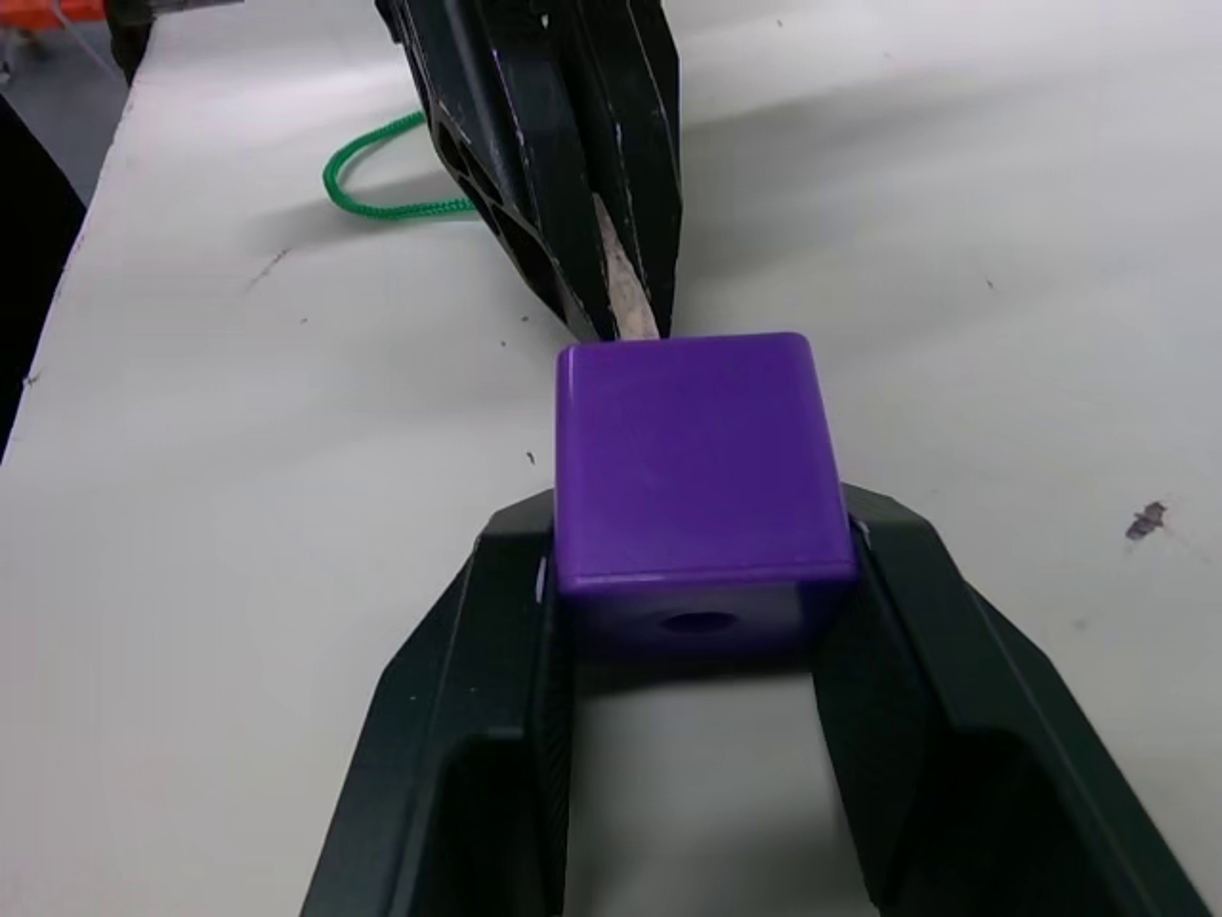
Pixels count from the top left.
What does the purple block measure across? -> 2.8 centimetres.
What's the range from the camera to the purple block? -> 7.3 centimetres.
